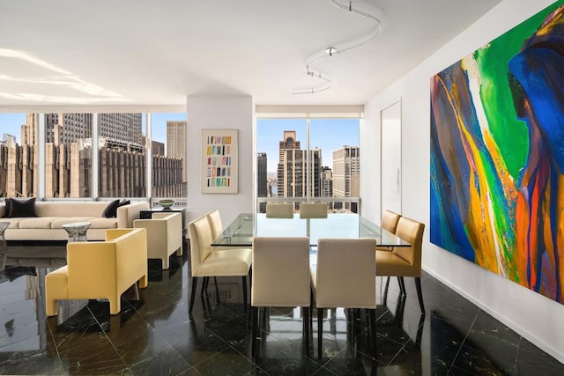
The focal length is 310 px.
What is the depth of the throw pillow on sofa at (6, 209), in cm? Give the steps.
Opposite edges: (6, 198), (5, 217)
True size ~ 36.4 cm
Size in pixels = sqrt((6 - 5)**2 + (217 - 198)**2) = 19 px
Depth = focal length * true size / size in pixels = 310 * 36.4 / 19 = 593.9 cm
